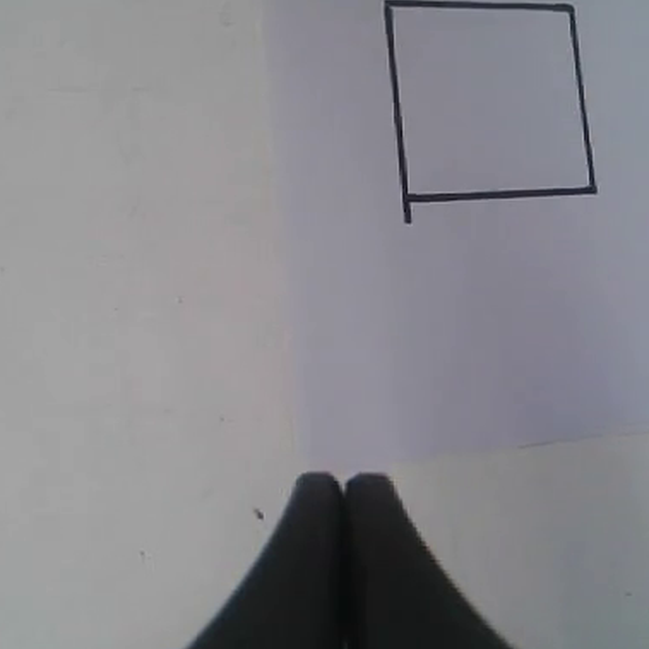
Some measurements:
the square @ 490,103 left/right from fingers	right: 6 cm
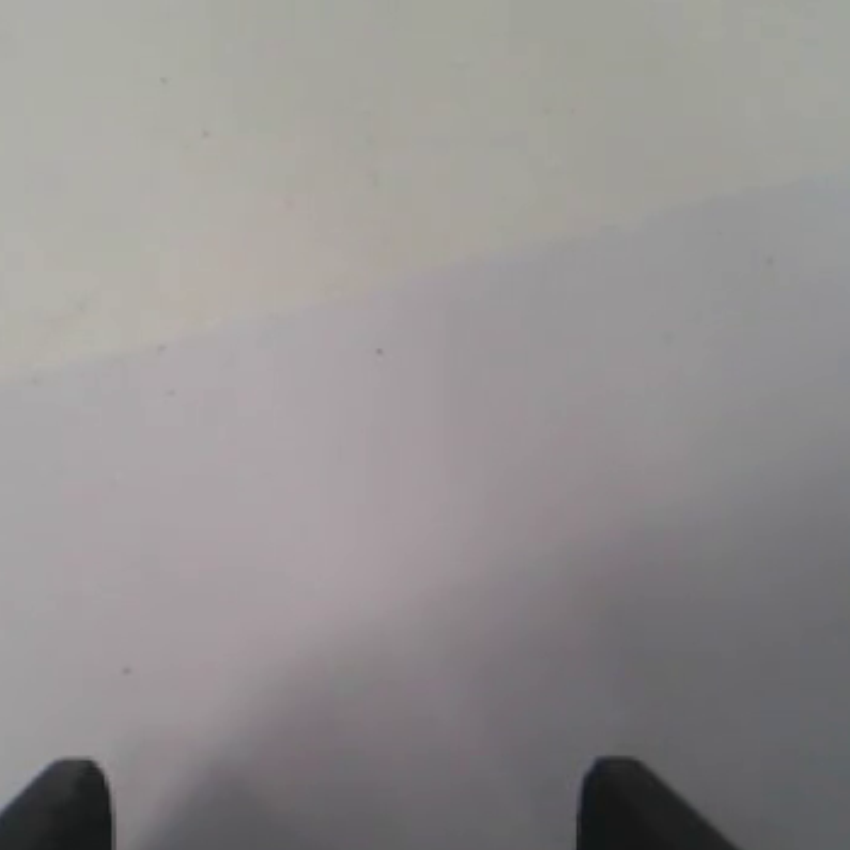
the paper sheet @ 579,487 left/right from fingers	right: 3 cm
